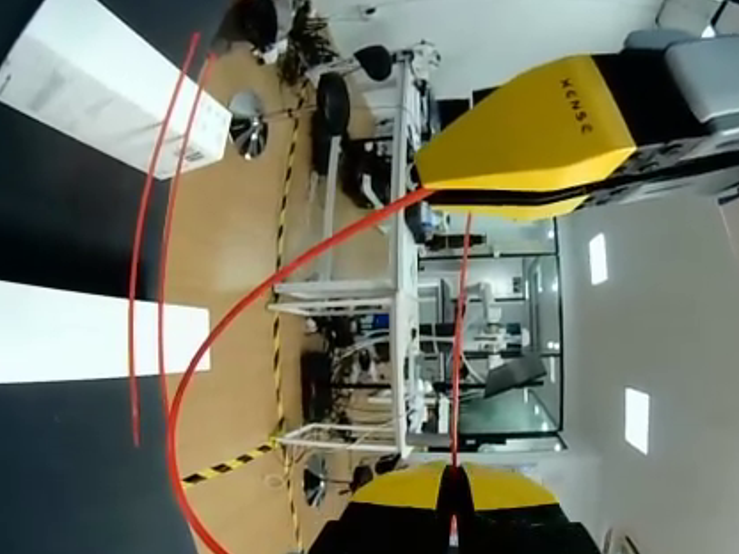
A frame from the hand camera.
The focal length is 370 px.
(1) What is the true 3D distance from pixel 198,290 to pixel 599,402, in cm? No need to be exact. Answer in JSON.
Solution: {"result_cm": 446}
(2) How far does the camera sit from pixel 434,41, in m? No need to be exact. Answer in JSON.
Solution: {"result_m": 2.62}
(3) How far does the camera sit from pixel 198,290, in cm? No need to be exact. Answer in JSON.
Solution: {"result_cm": 147}
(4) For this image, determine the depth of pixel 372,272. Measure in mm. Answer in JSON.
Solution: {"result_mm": 3798}
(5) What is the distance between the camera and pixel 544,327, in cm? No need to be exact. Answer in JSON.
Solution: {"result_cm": 537}
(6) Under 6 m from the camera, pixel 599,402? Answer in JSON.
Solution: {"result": true}
